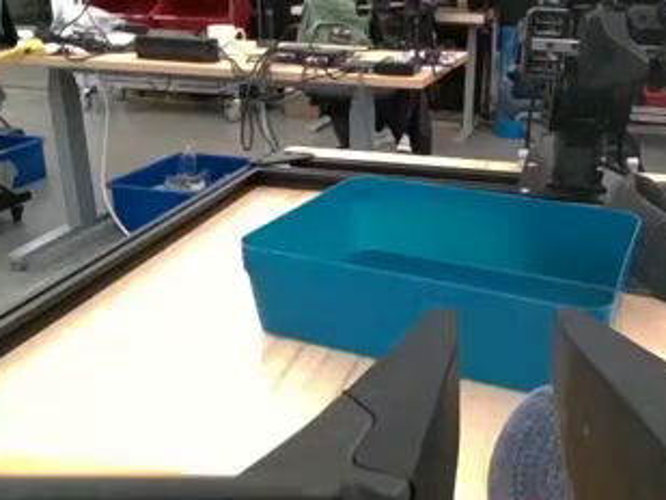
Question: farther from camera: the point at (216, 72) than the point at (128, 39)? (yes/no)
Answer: no

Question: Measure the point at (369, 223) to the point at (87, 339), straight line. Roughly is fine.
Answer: 26 centimeters

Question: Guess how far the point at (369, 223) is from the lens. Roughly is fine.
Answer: 65 centimeters

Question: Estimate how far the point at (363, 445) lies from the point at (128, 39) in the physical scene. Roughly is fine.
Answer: 303 centimeters

